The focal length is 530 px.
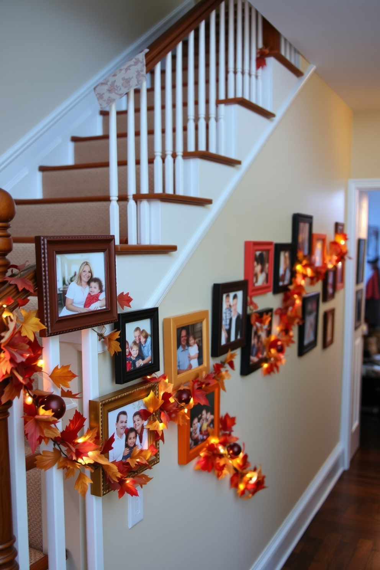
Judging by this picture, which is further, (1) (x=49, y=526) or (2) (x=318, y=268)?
(2) (x=318, y=268)

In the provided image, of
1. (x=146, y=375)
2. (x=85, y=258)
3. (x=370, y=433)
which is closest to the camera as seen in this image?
(x=85, y=258)

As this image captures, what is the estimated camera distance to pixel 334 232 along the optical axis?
161 inches

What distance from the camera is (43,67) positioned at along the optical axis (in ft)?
8.84

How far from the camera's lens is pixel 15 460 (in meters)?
1.26

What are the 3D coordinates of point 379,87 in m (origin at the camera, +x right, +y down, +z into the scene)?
(1.26, -1.31, 3.55)

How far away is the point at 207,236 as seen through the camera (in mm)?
2209

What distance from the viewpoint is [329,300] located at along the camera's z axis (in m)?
3.99

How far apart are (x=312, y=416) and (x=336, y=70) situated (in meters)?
2.30

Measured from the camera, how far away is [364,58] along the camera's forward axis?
2936 mm

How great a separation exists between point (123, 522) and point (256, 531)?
1.39m

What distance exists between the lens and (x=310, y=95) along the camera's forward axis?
332cm

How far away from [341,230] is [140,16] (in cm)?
215

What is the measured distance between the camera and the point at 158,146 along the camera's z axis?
6.27 feet

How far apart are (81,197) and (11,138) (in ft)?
1.97

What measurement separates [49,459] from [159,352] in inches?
24.0

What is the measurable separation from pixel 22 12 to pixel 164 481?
7.25 ft

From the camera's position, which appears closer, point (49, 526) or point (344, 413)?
point (49, 526)

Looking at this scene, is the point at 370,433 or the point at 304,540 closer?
the point at 304,540

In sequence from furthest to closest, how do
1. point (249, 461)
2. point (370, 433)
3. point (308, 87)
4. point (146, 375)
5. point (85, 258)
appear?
point (370, 433) → point (308, 87) → point (249, 461) → point (146, 375) → point (85, 258)

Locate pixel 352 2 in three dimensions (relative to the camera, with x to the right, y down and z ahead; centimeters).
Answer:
(65, -114, 215)

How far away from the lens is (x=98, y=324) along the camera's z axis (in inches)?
58.1

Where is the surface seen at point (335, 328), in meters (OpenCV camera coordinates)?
(1.18, 0.35, 4.32)
